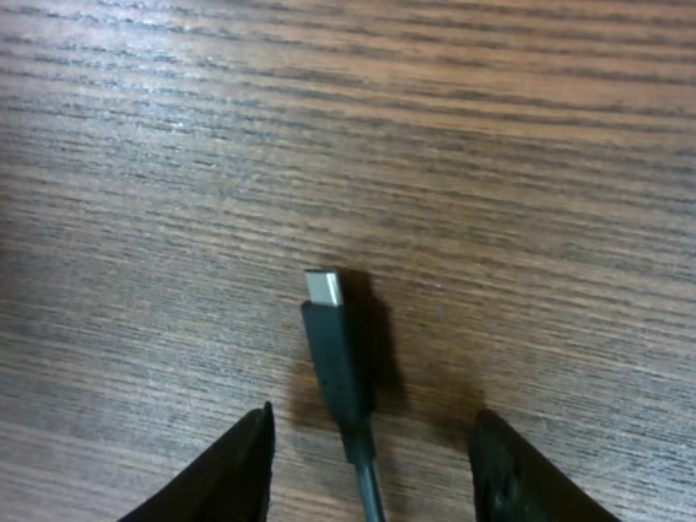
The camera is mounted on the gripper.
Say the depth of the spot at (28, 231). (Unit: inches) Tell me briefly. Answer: It's 4.1 in away.
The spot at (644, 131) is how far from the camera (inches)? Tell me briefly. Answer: Somewhere near 3.0 in.
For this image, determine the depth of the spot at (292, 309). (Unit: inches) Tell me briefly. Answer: 3.8 in or so.
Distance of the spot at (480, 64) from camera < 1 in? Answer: no
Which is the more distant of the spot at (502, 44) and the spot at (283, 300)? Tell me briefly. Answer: The spot at (283, 300) is the more distant one.
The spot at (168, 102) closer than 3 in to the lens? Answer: no
